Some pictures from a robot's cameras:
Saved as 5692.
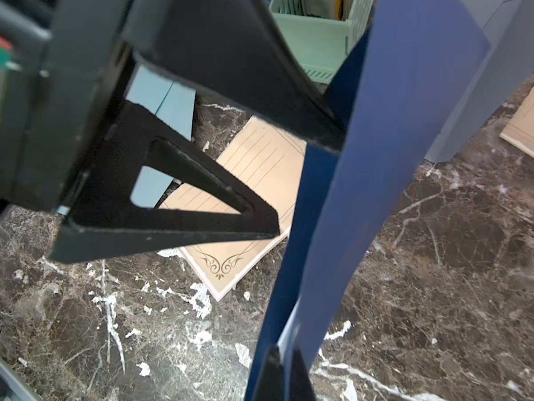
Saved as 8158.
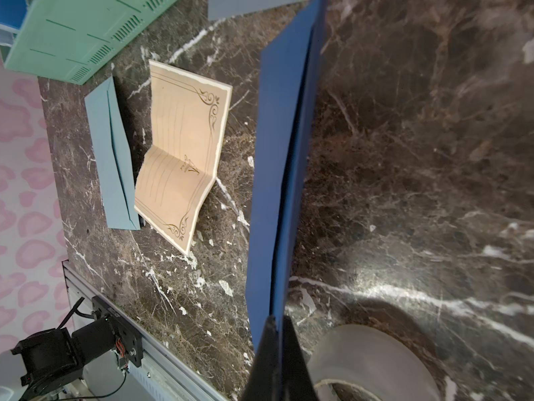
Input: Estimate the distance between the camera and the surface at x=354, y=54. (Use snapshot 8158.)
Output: Approximately 15.3 centimeters.
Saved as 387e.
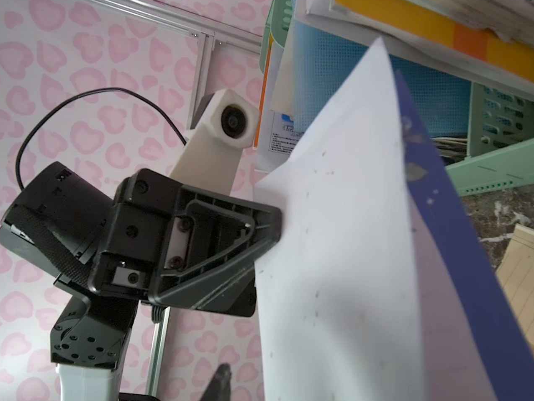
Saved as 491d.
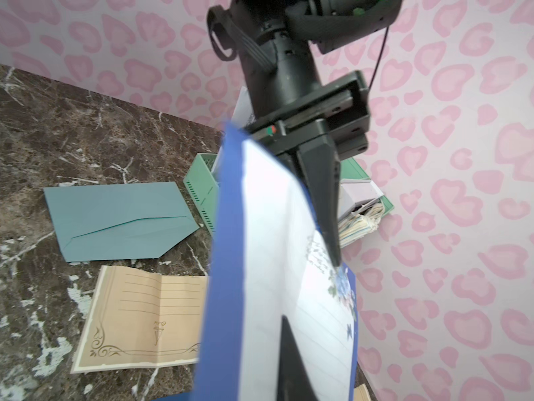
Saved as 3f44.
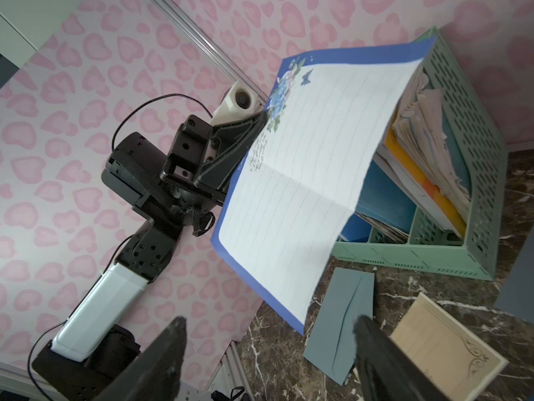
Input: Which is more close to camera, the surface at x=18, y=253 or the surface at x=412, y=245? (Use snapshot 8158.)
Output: The surface at x=412, y=245.
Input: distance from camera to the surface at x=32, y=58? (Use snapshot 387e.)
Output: Approximately 66.0 centimeters.
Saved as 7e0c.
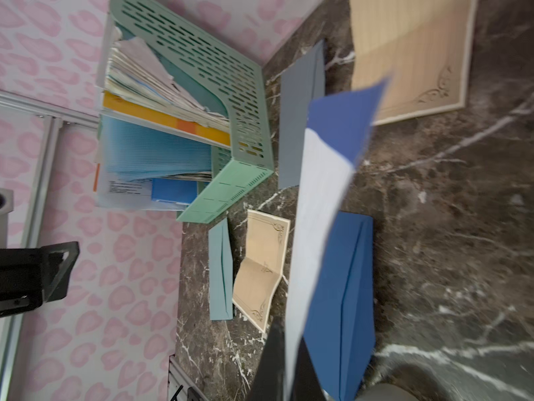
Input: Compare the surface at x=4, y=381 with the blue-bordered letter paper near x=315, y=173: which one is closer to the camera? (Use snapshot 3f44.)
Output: The blue-bordered letter paper near x=315, y=173.
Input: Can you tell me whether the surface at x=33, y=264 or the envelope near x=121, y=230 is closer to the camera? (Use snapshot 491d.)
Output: The surface at x=33, y=264.
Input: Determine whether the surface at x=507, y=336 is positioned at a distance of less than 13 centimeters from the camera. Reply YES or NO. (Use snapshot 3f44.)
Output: NO.
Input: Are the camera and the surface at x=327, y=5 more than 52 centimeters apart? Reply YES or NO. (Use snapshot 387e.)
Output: NO.
